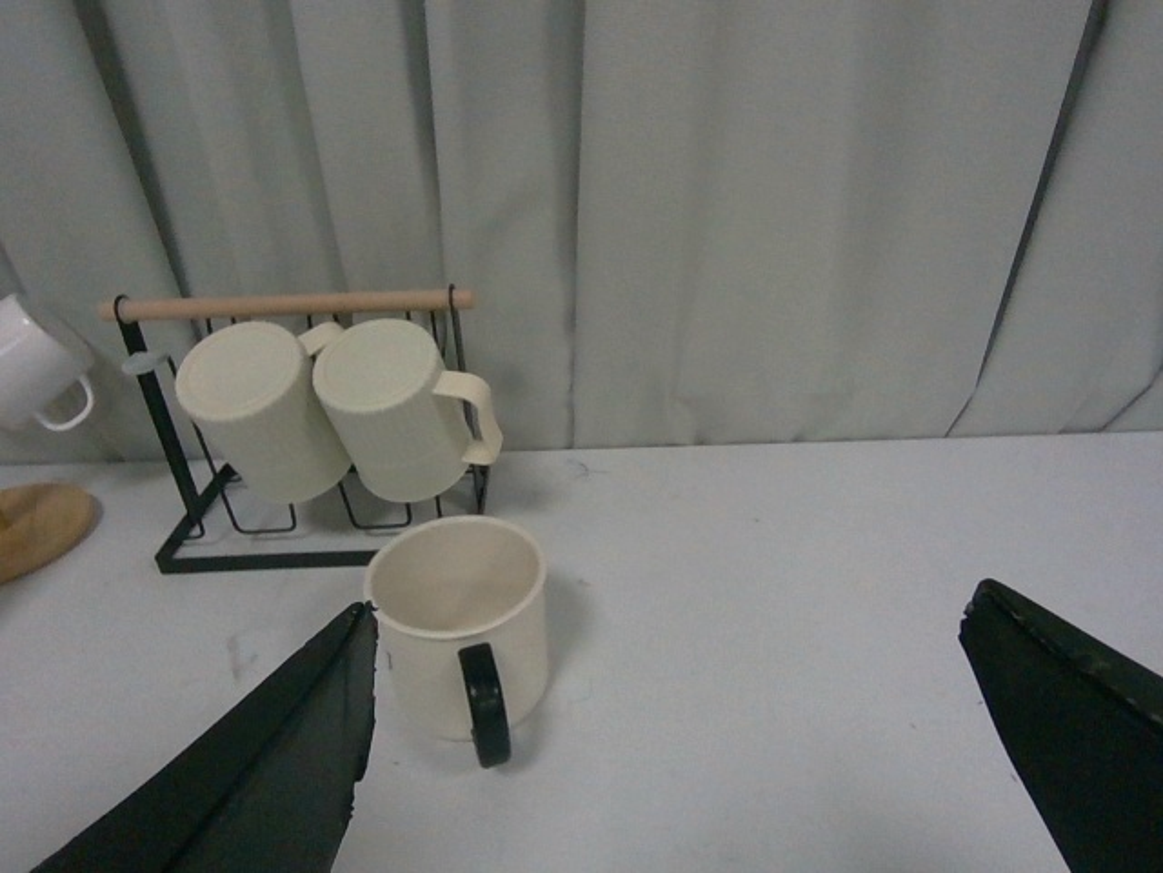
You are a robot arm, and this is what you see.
Query: From what you can see, is the small white mug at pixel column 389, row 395 narrow enough to fit between fingers opened to 20 cm?
A) No
B) Yes
Result: B) Yes
Query: Compared with the round wooden coaster at pixel column 46, row 519, is the cup on the right or the left in the picture?
A) left
B) right
Result: B) right
Query: When the cup is moved to the small white mug, is the motion up or down in the image?
A) up
B) down
Result: A) up
Query: Someone wants to drag the small white mug to the round wooden coaster at pixel column 46, row 519. Do they drag it right or left in the picture?
A) right
B) left
Result: B) left
